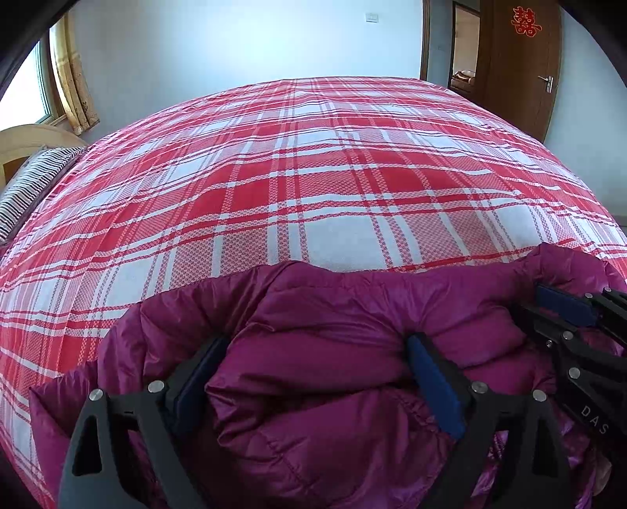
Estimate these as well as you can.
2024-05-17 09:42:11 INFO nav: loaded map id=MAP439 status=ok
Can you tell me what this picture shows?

Black gripper jaws hold a shiny purple quilted garment on a bed with a checked cover, in a bedroom with a window and an open door.

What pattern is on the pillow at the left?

Dark and light stripes

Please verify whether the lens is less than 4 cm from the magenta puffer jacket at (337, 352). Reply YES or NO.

NO

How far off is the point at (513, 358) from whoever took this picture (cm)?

8.5 cm

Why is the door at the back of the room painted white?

It isn't white; it's dark brown.

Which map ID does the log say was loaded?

MAP439

